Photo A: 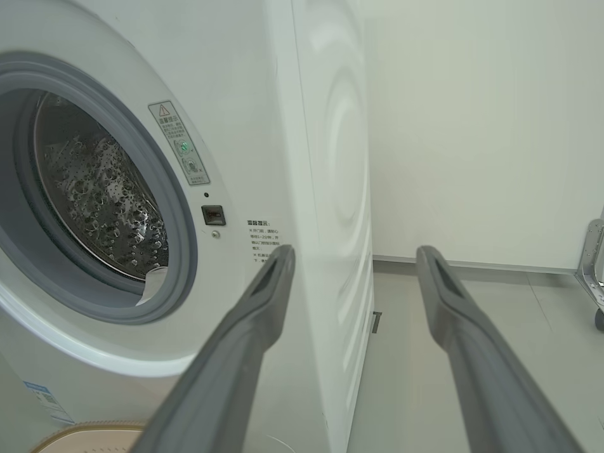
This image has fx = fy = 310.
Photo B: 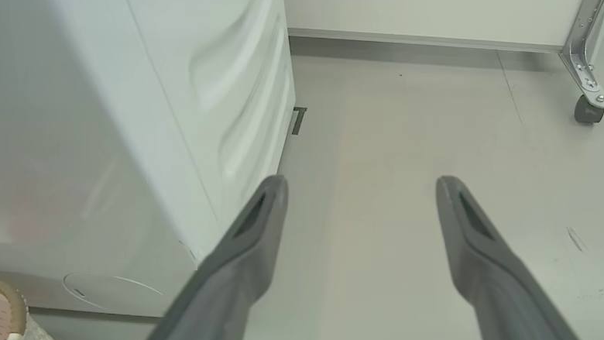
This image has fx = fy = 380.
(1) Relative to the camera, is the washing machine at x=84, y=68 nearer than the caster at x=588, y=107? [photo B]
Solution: yes
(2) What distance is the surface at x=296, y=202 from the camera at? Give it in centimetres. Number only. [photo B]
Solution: 61.0
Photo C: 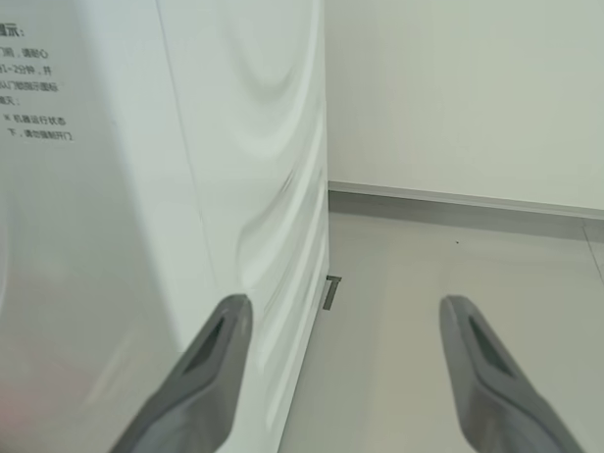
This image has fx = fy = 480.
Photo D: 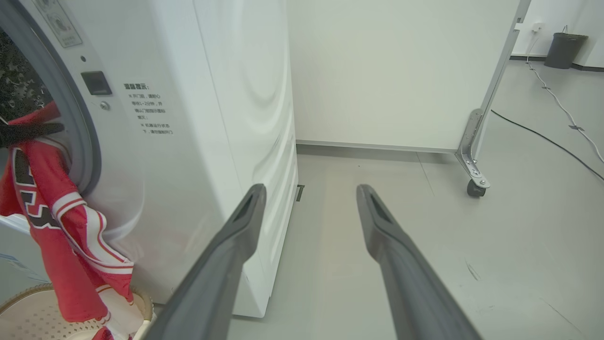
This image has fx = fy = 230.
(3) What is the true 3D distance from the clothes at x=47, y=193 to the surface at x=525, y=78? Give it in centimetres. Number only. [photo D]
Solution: 296.9
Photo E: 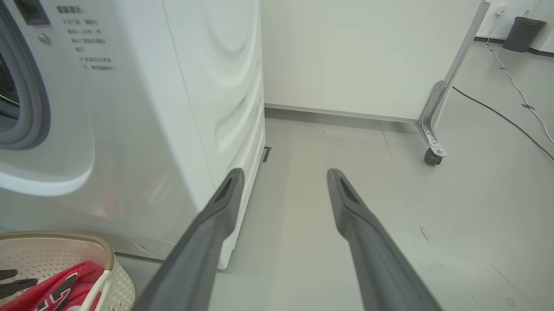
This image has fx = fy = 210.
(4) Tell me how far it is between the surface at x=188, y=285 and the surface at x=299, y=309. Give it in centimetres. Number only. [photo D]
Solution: 49.2
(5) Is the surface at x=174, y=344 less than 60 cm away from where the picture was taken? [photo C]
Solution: yes
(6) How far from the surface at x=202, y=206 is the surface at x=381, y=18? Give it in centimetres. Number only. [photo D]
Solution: 69.6
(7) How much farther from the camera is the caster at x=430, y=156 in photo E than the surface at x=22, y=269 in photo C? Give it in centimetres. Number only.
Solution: 43.9
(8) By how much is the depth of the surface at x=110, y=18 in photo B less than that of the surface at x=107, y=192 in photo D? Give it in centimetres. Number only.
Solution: 7.9
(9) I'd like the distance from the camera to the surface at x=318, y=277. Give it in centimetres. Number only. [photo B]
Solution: 51.6
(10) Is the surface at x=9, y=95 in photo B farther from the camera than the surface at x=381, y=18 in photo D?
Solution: no
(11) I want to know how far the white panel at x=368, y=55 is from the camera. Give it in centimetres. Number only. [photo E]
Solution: 67.2
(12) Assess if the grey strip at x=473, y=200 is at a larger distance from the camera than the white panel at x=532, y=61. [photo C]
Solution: yes
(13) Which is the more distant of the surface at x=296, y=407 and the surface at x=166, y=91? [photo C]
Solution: surface at x=296, y=407
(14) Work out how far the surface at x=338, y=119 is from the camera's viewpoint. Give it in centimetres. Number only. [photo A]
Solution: 41.2
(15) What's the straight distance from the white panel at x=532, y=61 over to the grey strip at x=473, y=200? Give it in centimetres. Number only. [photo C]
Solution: 23.4
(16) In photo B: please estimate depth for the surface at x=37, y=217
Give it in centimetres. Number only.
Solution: 32.4
